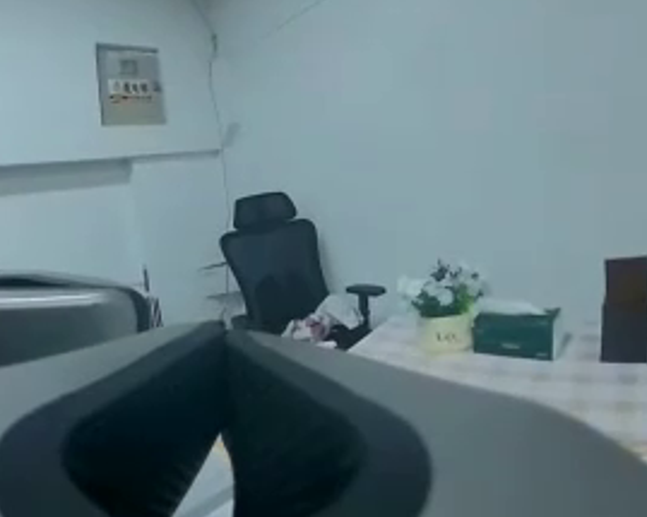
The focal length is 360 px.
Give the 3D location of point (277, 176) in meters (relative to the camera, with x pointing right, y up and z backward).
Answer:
(-0.256, 0.465, -2.077)

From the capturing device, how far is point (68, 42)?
142.0 cm

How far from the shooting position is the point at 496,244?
1.499 m

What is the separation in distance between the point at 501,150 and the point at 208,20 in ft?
6.818

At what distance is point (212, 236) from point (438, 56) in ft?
5.542

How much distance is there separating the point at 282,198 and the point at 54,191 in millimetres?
1244

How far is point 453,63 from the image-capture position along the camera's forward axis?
4.453 feet

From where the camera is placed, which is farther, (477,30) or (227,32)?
(227,32)

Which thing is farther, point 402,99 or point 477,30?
point 402,99

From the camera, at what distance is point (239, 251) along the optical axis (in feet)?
5.877

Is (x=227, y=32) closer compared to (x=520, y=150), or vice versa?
(x=520, y=150)

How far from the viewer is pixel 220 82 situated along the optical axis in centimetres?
216.5

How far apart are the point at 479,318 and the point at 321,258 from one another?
1325mm

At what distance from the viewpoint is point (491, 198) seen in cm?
145.6

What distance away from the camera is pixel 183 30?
78.61 inches

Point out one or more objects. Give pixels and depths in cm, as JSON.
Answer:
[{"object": "flower pot", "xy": [443, 301], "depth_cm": 75.4}]

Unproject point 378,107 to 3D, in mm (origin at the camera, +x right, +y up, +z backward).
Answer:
(279, 674, -1601)

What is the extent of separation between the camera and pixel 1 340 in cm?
9.5
